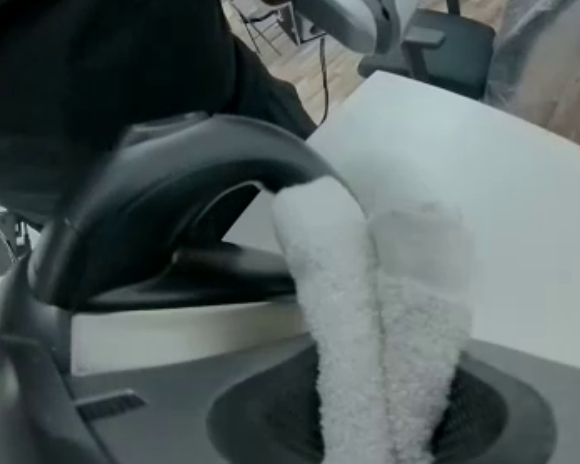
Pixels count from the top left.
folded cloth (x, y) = (380, 329)
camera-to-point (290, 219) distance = 4 inches
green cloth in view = no
